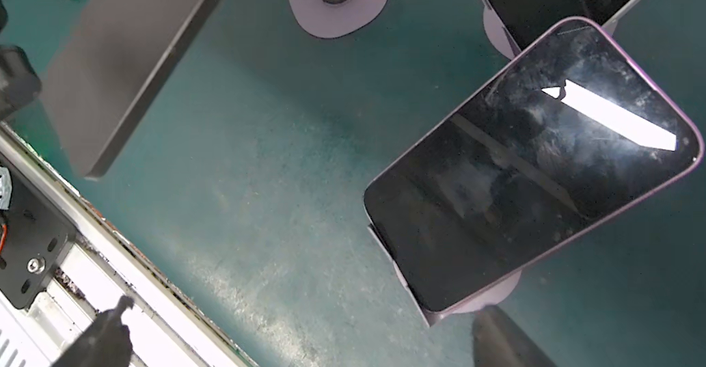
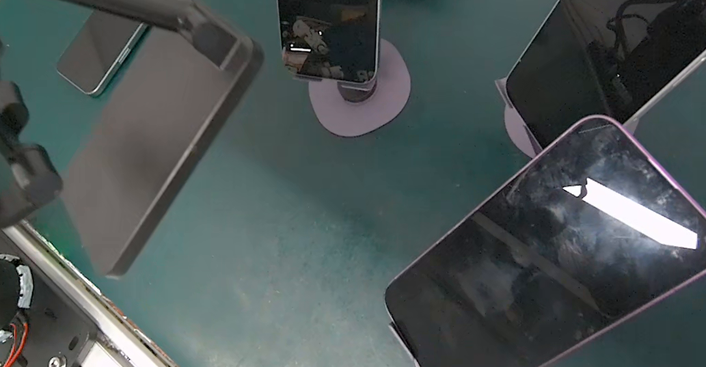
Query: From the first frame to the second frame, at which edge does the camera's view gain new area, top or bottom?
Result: Top.
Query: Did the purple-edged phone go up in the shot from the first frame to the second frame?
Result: No.
